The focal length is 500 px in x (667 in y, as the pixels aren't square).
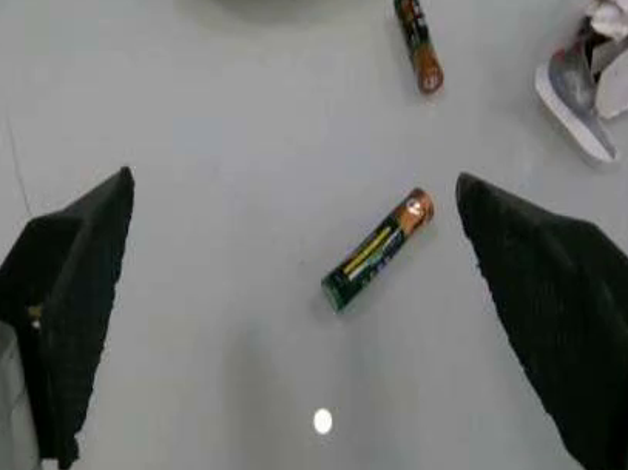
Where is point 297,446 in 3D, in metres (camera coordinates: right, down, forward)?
(-0.005, 0.046, 0.149)

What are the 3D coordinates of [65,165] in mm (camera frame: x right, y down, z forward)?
(-106, -22, 200)

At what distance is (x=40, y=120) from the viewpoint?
0.698 feet

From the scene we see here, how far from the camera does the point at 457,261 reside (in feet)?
0.559

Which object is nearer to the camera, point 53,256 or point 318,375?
point 53,256

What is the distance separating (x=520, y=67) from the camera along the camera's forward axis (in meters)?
0.203

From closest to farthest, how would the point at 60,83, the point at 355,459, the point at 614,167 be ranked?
the point at 355,459 < the point at 614,167 < the point at 60,83

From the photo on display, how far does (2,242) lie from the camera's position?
0.610 feet

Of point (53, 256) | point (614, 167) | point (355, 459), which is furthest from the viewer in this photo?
point (614, 167)

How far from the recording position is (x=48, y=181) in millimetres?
198

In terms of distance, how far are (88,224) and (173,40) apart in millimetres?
146

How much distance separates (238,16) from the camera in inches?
9.09

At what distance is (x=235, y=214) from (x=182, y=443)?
6.4 centimetres

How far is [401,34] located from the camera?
21.6 centimetres

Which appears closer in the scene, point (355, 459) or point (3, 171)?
point (355, 459)

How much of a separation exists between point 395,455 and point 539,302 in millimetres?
57

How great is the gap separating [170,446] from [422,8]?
0.551ft

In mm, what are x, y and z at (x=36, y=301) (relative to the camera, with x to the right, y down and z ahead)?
(-48, 9, 81)

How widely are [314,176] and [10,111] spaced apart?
14.9 cm

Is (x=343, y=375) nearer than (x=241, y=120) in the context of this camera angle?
Yes

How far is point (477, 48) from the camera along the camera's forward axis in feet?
0.685

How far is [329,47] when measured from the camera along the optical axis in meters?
0.217

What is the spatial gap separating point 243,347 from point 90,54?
144 millimetres
